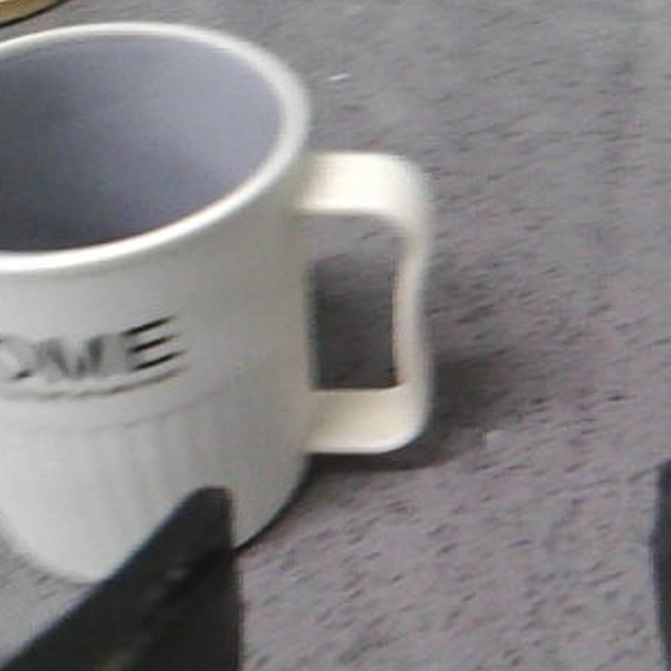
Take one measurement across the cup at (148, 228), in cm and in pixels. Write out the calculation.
Real size ≈ 10.8 cm
Opposite edges: (51, 32), (286, 505)
Size in the image = √((286 − 51)² + (505 − 32)²) = 528 px
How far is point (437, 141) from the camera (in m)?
0.352
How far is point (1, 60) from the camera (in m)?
0.208
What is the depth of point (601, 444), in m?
0.251
